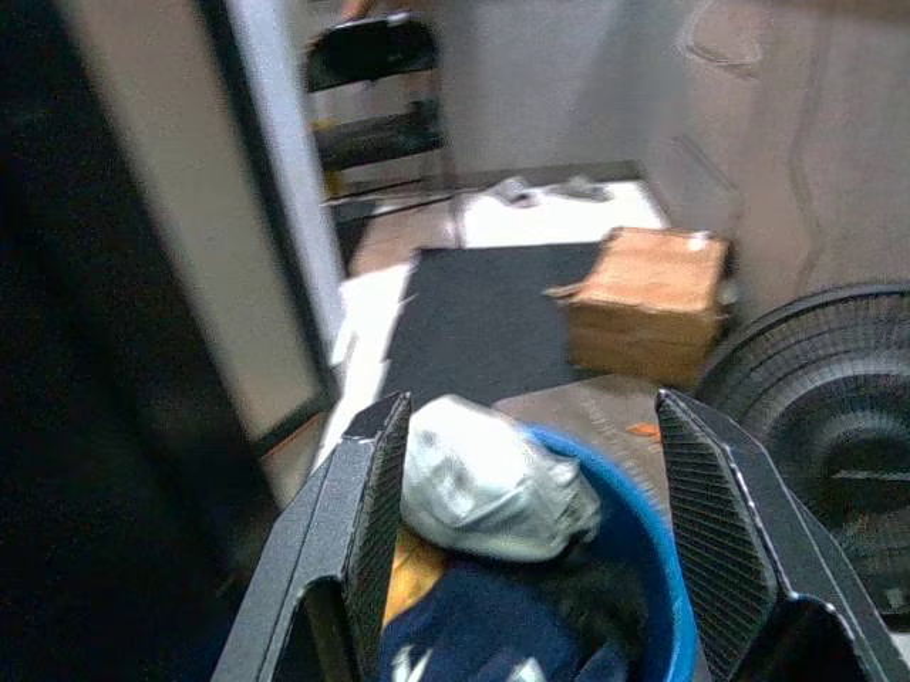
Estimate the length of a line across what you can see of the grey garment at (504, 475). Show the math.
Physical span ≈ 12.2 cm
Edge pixels: (487, 556), (516, 421)
Span in the image = √((516 − 487)² + (556 − 421)²) = 138 px
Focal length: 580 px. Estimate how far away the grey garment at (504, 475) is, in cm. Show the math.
Depth = focal length × physical span / span in the image = 580 × 12.2 / 138 = 51.3 cm
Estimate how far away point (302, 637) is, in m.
0.066
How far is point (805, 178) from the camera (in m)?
1.058
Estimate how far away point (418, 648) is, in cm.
47.3
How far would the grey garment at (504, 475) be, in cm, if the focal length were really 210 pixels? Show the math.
Depth = focal length × physical span / span in the image = 210 × 12.2 / 138 = 18.6 cm
